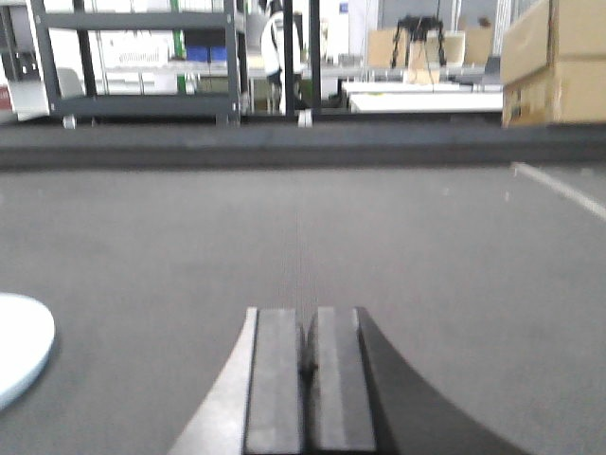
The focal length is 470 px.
Going by depth from the camera, is pixel 587,265 the nearer one relative to pixel 561,409?
=> No
Which has the larger depth value, pixel 44,185 or pixel 331,409?
=> I think pixel 44,185.
Between pixel 219,23 and pixel 569,396, which is further from where the shot was taken?
=> My answer is pixel 219,23.
Depth reading at pixel 52,408?
=> Maybe 0.351m.
Give the 3D distance separating pixel 569,396 and pixel 52,408.
=> roughly 0.386m
